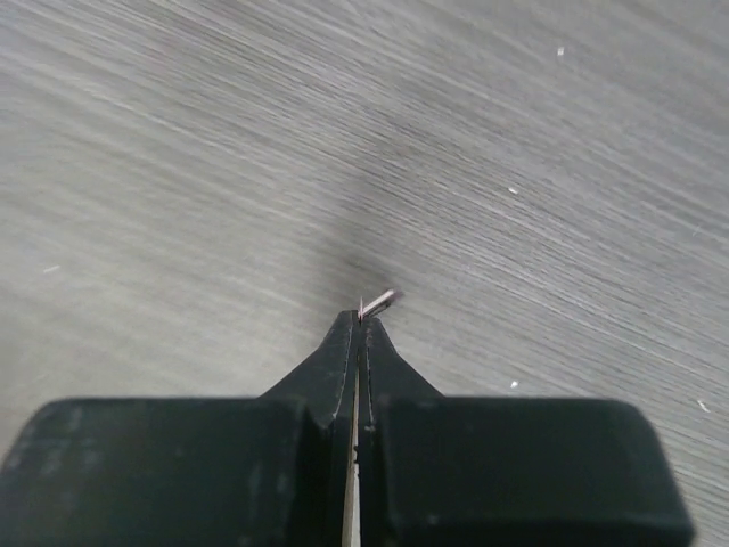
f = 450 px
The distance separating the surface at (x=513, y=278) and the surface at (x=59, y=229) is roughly 20.7 centimetres.
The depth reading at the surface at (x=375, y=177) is 20.1 centimetres.
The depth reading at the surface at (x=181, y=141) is 19.6 centimetres.
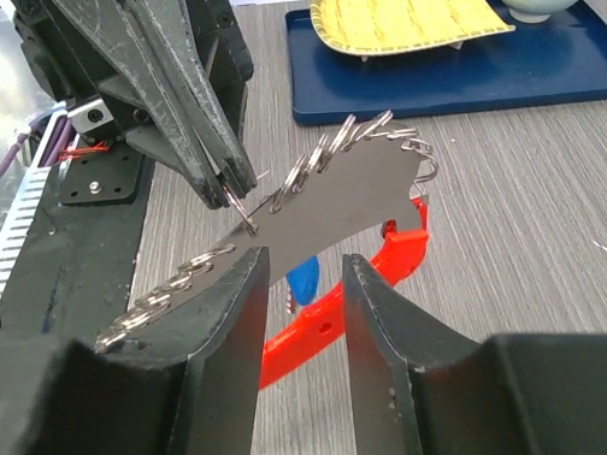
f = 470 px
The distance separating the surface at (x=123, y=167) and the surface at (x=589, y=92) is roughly 45.6 centimetres.
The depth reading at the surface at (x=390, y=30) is 54.1 centimetres.
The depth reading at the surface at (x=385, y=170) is 15.7 centimetres.
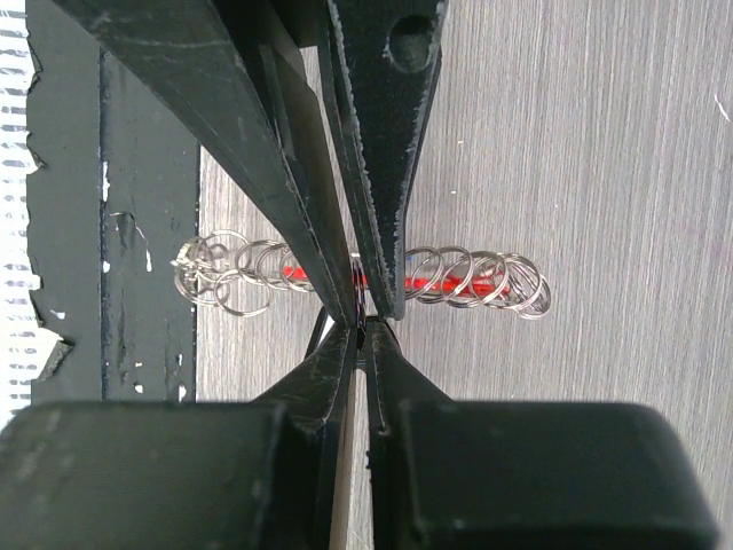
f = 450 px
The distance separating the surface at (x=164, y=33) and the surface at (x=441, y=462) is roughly 6.6 centimetres.
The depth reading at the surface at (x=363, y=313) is 14.1 centimetres.
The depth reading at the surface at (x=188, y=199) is 29.4 centimetres.
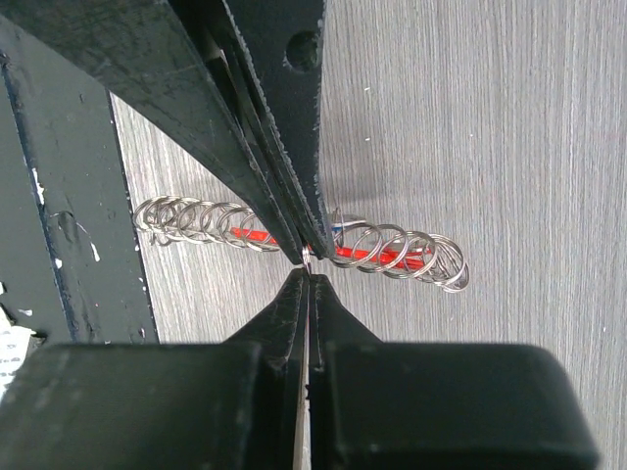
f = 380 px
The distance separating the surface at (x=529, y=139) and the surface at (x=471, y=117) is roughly 5.0 centimetres.
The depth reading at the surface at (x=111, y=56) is 6.5 centimetres.
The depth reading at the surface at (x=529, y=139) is 28.7 centimetres.
